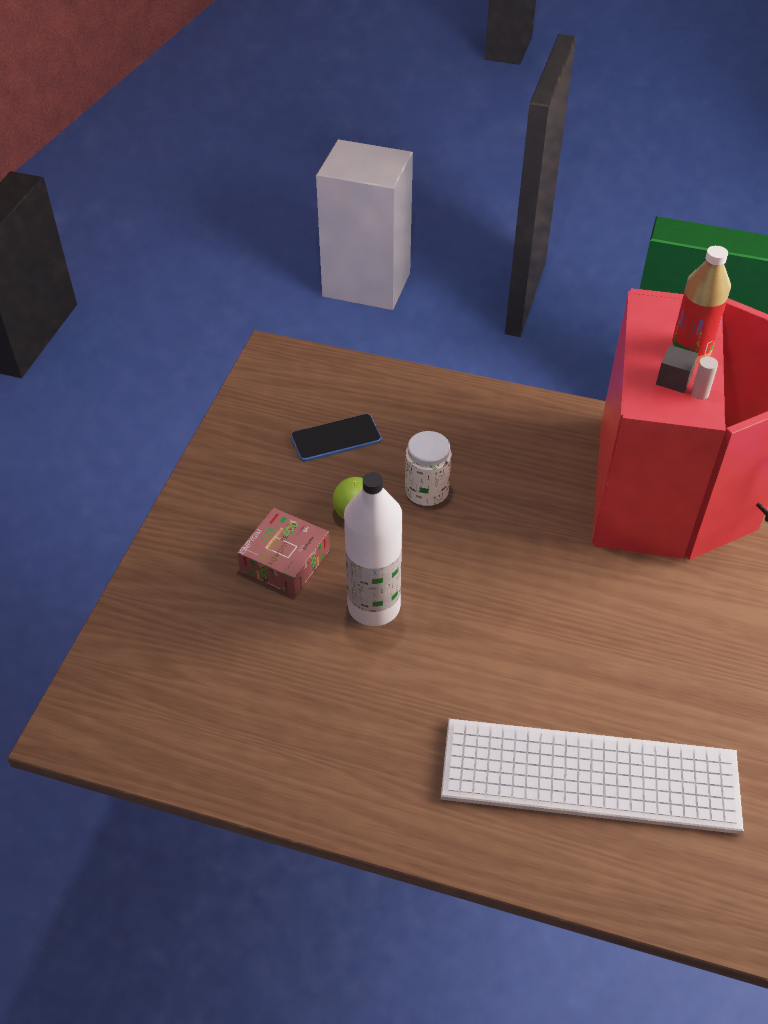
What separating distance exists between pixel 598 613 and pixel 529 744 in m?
0.288

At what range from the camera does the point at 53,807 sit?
8.500 ft

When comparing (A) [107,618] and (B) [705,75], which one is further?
(B) [705,75]

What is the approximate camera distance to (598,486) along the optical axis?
1.987m

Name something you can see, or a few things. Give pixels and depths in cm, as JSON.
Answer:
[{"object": "keyboard", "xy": [592, 776], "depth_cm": 164.8}, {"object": "box", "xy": [284, 551], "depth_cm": 187.9}]

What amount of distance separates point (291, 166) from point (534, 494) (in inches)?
106.42

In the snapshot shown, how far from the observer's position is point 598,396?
348.4cm

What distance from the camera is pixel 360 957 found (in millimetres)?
2370

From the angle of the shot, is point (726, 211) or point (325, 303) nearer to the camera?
point (325, 303)

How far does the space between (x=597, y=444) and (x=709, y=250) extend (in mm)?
520

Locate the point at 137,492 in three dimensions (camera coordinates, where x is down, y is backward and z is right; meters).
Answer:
(-0.056, -3.224, -0.710)

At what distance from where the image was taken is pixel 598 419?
2156mm

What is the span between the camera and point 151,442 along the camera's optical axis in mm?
3354

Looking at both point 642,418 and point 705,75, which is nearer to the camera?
point 642,418

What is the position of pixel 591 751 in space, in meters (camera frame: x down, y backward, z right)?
(0.359, -1.678, 0.311)

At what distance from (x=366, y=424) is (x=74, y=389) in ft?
5.485

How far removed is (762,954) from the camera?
4.914 feet

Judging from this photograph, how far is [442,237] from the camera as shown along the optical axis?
4020 mm
